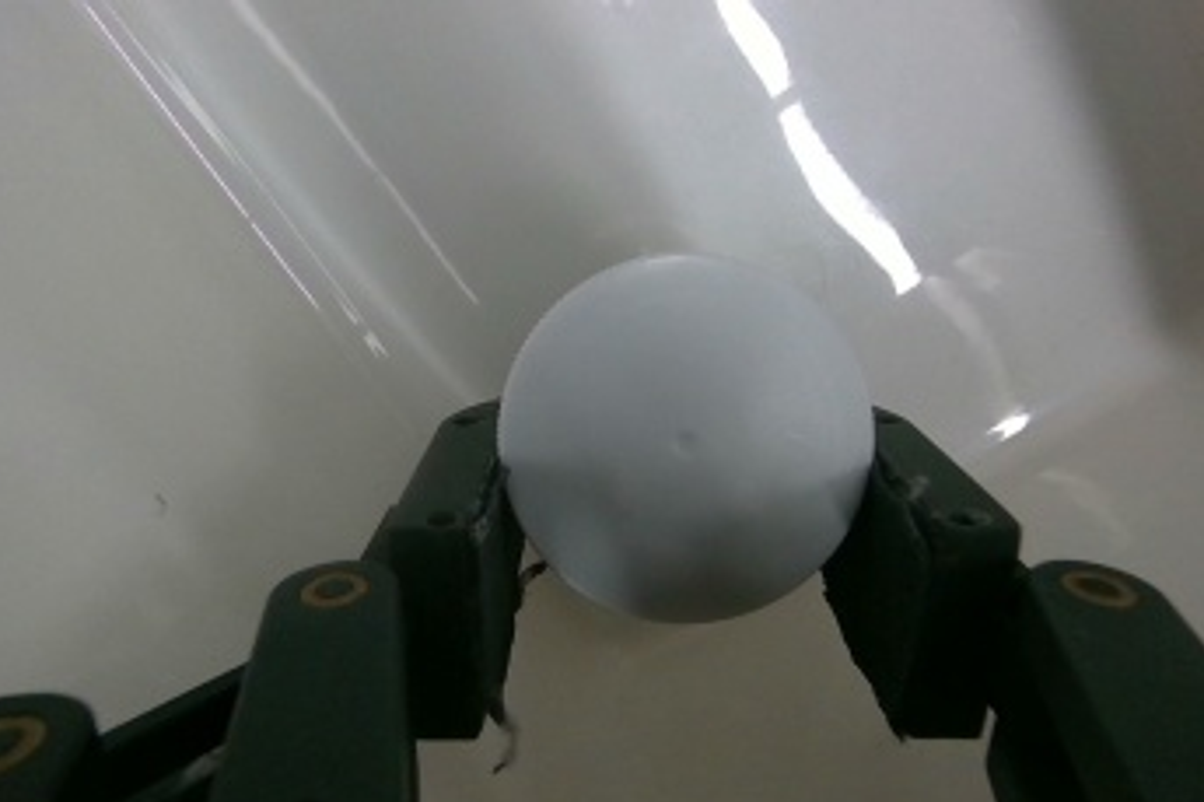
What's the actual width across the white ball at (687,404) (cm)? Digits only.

4.2

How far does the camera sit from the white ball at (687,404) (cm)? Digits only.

8.2

